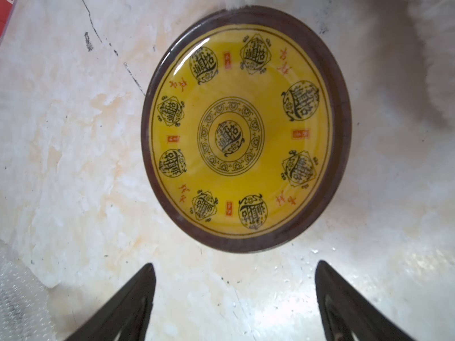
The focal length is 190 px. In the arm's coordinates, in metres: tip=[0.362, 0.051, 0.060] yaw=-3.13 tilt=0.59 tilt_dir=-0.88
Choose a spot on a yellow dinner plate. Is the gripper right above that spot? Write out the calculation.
Yellow dinner plate: pixel (246, 128)
Where the gripper would land: (254, 246)
Gap right in the picture ≈ -0.008 m
Gap up in the picture ≈ 0.077 m
Picture right, in the arm's axes = (cos(yaw), sin(yaw)) = (cos(-3.13), sin(-3.13)) = (-1.000, -0.012)
Picture up, in the arm's axes = (-sin(yaw), cos(yaw)) = (0.012, -1.000)
Move = gap right × picture right + gap up × picture up = -0.008 × (-1.000, -0.012) + 0.077 × (0.012, -1.000) = (0.009, -0.077) m
Target = tip + move = (0.362, 0.051) + (0.009, -0.077) = (0.371, -0.026) m
Length of the move = √(0.009² + (-0.077)²) = 0.078 m
Lined up (within 0.02 m)? 0.078 ≥ 0.02, so no
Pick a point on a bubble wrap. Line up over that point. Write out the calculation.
Bubble wrap: pixel (19, 304)
Where the gripper would land: (254, 246)
Gap right in the picture ≈ -0.381 m
Gap up in the picture ≈ -0.152 m
Picture right, in the arm's axes = (cos(yaw), sin(yaw)) = (cos(-3.13), sin(-3.13)) = (-1.000, -0.012)
Picture up, in the arm's axes = (-sin(yaw), cos(yaw)) = (0.012, -1.000)
Move = gap right × picture right + gap up × picture up = -0.381 × (-1.000, -0.012) + (-0.152) × (0.012, -1.000) = (0.379, 0.157) m
Target = tip + move = (0.362, 0.051) + (0.379, 0.157) = (0.741, 0.208) m
Length of the move = √(0.379² + 0.157²) = 0.410 m
Already lined up (within 0.02 m)? 0.410 ≥ 0.02, so no
